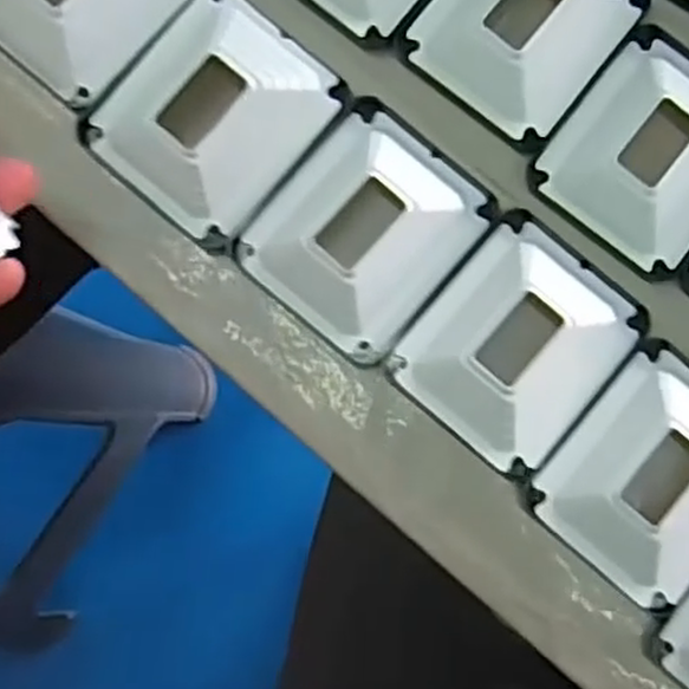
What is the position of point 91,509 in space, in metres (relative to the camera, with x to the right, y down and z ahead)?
(-0.247, 0.167, 0.895)

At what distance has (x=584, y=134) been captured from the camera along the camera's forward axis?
0.302 metres

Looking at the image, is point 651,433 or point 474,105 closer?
point 651,433

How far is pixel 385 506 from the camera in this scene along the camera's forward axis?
0.301 m

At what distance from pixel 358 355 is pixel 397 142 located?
8.0 centimetres

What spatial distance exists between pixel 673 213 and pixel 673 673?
0.542 ft

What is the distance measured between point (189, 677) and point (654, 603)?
99.7cm

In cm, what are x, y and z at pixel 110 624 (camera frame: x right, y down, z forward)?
(-29.2, 36.0, 113.7)

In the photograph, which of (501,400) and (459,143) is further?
(459,143)

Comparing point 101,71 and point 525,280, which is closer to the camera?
point 525,280

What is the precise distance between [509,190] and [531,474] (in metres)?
0.104

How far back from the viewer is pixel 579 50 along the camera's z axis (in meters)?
0.302

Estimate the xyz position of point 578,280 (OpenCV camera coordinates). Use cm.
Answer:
(8.6, -2.3, 29.6)

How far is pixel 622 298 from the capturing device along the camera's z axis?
11.63 inches

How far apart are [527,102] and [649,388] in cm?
11.4

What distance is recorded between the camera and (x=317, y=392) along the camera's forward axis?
0.311m

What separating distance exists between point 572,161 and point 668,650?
180 mm

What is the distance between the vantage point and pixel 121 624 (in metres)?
1.139

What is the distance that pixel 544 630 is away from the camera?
28.9 cm

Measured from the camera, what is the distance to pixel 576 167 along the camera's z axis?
0.300m

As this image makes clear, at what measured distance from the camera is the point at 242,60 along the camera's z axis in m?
0.306
